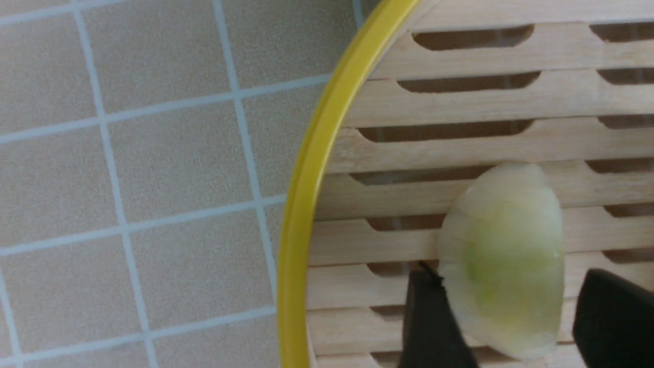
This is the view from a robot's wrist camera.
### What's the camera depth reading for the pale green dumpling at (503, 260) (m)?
0.131

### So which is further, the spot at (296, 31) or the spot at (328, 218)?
spot at (296, 31)

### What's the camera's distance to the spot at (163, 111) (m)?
0.165

